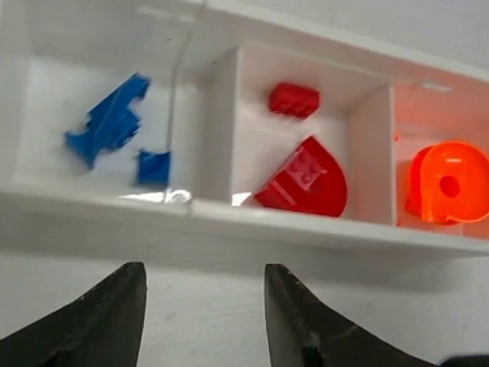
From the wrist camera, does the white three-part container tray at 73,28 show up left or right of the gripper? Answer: left
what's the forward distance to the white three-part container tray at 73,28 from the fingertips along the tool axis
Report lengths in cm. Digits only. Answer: 13.3
